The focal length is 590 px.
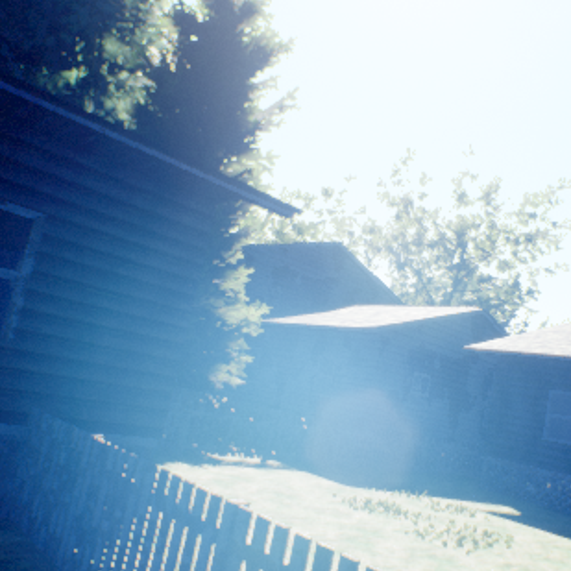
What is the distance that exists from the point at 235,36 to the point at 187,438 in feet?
40.7

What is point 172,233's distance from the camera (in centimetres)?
856

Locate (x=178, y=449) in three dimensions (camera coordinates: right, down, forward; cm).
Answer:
(-248, 401, 1458)

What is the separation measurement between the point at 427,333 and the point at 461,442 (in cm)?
511

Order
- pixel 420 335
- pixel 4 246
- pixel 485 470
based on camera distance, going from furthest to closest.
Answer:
1. pixel 420 335
2. pixel 485 470
3. pixel 4 246

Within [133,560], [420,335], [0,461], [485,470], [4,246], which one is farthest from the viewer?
[420,335]

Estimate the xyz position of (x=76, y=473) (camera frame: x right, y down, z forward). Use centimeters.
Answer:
(-195, 183, 595)

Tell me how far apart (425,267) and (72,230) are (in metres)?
48.5

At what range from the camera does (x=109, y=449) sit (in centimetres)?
557

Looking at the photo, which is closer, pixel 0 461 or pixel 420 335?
pixel 0 461

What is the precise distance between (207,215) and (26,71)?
69.2 ft

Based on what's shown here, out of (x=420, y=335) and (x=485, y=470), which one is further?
(x=420, y=335)

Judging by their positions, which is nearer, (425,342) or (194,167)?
(194,167)

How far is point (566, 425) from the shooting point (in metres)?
21.8

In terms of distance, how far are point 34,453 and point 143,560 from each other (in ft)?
9.99

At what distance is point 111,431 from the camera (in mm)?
8017

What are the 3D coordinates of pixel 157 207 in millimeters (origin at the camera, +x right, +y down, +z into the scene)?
(-1651, -1016, 8444)

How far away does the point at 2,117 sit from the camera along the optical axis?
24.3ft

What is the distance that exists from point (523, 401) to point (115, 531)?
16.1 meters

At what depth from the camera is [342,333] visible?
73.1ft

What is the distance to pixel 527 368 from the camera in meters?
18.3

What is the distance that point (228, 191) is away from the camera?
7742 mm

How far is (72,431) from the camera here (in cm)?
633
